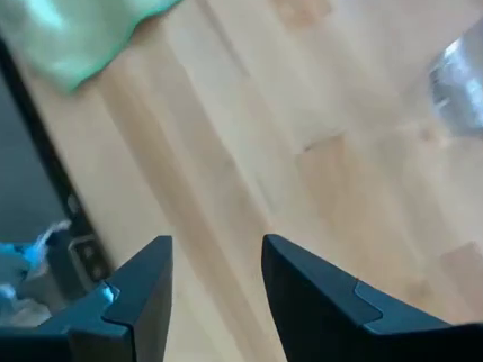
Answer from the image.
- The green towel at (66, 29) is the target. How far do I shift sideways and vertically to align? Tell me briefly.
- 0.124 m left and 0.077 m up, then it's aligned.
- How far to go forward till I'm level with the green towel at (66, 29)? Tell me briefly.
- The green towel at (66, 29): 0.259 m.
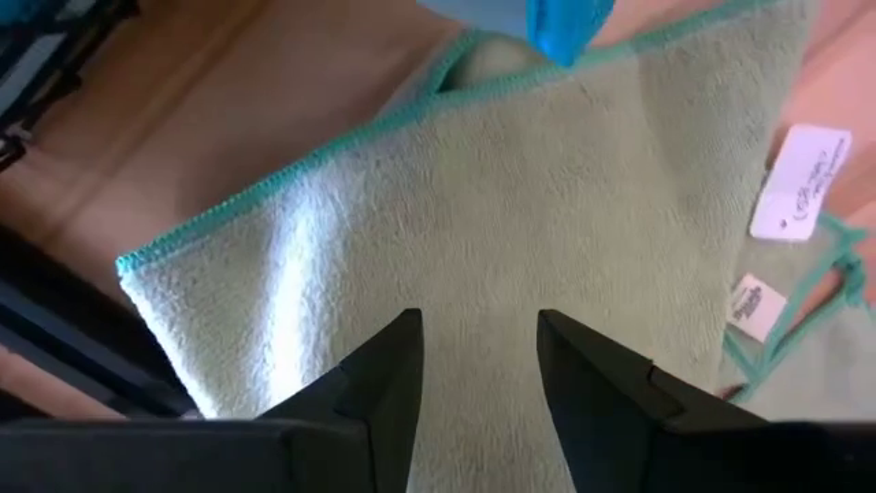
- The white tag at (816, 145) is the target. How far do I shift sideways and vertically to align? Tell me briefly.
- 0.150 m right and 0.034 m up, then it's aligned.
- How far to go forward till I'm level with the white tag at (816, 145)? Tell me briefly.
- The white tag at (816, 145): 0.096 m.
